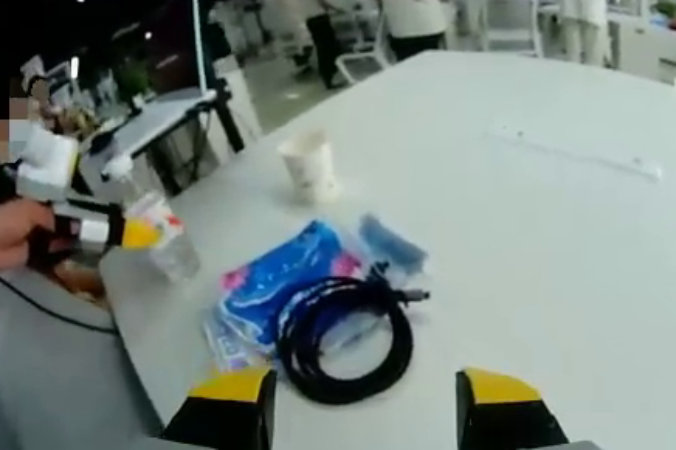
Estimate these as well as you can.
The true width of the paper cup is 5.7 cm.
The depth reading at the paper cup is 38.6 cm.
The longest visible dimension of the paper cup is 9.7 cm.
